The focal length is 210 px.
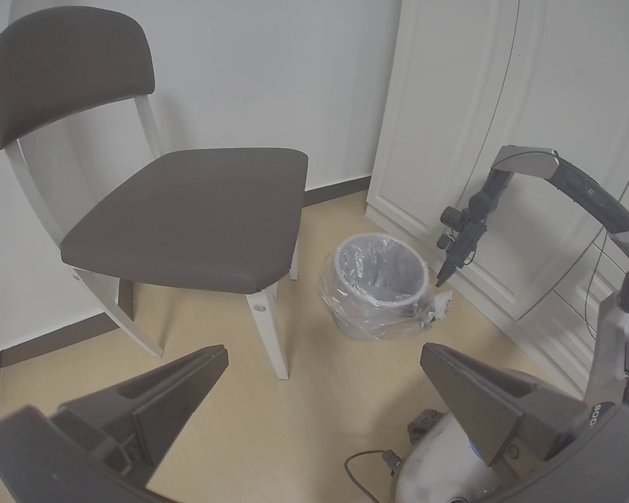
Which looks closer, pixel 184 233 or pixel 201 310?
pixel 184 233

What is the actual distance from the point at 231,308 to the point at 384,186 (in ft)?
2.489

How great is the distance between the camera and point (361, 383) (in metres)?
0.502

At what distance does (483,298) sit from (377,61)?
43.18 inches

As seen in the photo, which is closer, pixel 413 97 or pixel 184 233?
pixel 184 233

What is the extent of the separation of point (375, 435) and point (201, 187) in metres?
0.638

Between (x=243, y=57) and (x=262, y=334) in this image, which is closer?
(x=262, y=334)

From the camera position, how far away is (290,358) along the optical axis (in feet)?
1.801

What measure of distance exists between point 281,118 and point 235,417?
956 mm

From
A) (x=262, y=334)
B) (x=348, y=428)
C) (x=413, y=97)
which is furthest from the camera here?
(x=413, y=97)

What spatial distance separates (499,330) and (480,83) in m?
0.822

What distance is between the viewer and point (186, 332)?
57.1cm

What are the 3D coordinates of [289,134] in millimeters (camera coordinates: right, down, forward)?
(-103, -469, 791)

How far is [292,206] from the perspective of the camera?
0.905 ft

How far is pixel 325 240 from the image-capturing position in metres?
0.906

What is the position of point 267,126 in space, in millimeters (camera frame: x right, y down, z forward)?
(-181, -467, 720)

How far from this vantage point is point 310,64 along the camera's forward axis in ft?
2.074

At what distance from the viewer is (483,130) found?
0.446 m

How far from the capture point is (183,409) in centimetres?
6.0

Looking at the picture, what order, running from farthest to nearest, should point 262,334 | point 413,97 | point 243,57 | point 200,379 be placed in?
1. point 413,97
2. point 243,57
3. point 262,334
4. point 200,379

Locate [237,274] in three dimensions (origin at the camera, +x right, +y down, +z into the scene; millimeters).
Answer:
(-72, 22, 195)

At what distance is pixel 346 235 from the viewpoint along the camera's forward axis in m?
0.944

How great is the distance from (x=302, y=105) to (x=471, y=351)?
42.31 inches
